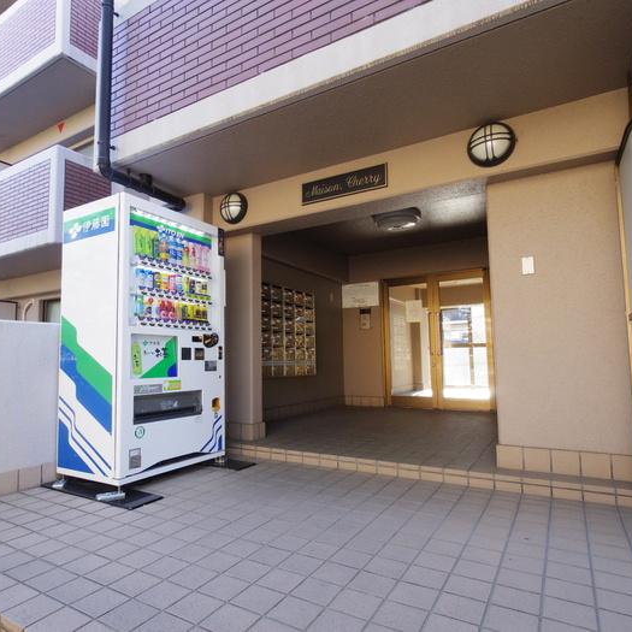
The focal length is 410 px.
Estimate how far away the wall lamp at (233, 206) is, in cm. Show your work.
Edges: (233, 192), (233, 224)
Actual size: about 29.7 cm
Size in the image = 224 - 192 = 32 px
Distance = focal length * actual size / size in the image = 410 * 29.7 / 32 = 380.5 cm
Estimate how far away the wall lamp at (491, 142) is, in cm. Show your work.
Edges: (467, 144), (516, 144)
Actual size: about 31.6 cm
Size in the image = 516 - 467 = 49 px
Distance = focal length * actual size / size in the image = 410 * 31.6 / 49 = 264.4 cm
